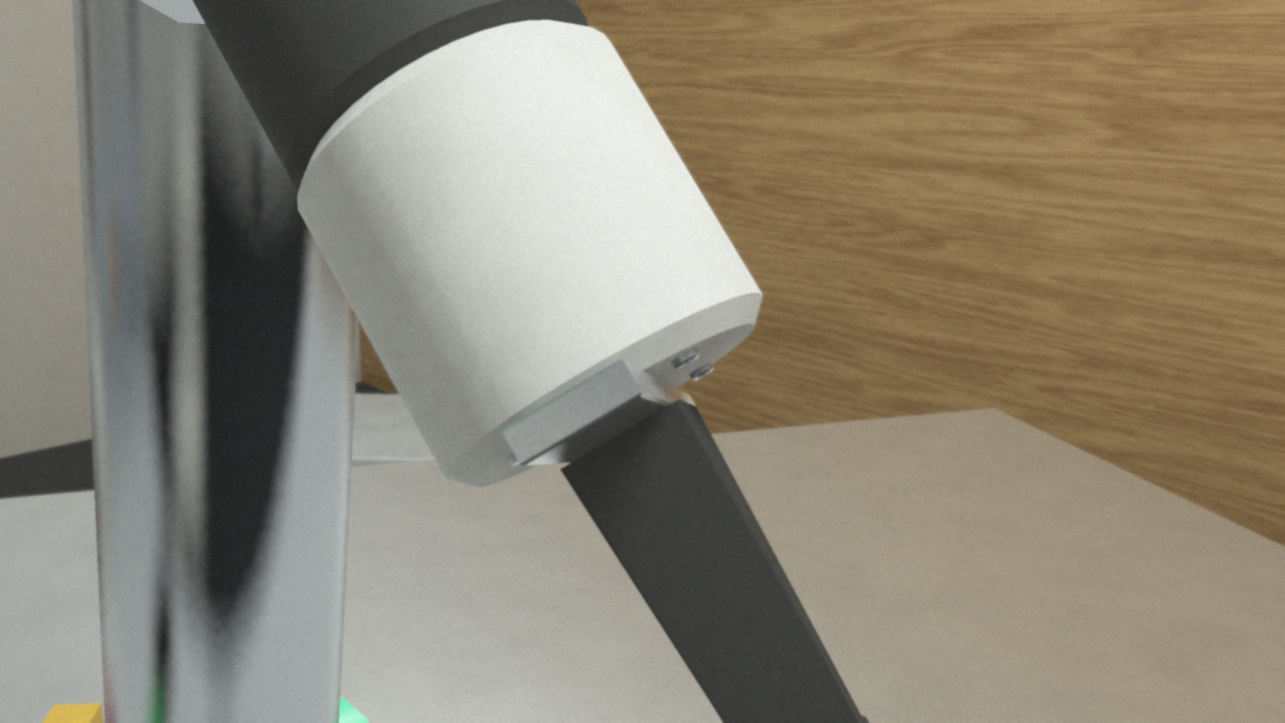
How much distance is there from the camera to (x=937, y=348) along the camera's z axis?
265.5 cm

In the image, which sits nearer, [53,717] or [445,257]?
[445,257]

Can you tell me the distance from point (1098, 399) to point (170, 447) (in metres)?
2.322

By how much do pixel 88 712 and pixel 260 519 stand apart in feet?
1.439

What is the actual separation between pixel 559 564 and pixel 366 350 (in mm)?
3440

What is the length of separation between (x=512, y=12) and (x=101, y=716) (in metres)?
0.676

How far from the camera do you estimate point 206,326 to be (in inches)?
13.54

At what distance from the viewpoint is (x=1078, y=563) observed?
3.403 feet

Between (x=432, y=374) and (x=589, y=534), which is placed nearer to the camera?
(x=432, y=374)

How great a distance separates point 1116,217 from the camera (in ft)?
7.629

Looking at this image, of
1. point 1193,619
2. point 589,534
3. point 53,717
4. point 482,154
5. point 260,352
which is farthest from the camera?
point 589,534

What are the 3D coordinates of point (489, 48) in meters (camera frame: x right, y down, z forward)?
(-0.025, -0.051, 0.191)

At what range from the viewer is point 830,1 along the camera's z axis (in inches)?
106.13

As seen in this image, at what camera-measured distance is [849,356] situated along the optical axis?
9.272ft

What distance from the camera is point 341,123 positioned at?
194 mm

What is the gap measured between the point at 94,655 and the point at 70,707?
0.400 feet

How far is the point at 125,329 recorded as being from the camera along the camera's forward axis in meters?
0.347

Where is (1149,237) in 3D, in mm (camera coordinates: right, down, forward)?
(982, -241, 2287)

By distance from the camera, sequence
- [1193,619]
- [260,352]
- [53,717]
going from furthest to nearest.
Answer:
[1193,619] > [53,717] > [260,352]

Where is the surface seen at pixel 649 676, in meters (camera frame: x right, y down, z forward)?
(0.005, 0.222, 0.833)

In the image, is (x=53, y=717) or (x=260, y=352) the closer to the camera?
(x=260, y=352)

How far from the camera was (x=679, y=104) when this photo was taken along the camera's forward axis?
3063 millimetres

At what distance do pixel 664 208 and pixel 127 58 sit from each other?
196mm
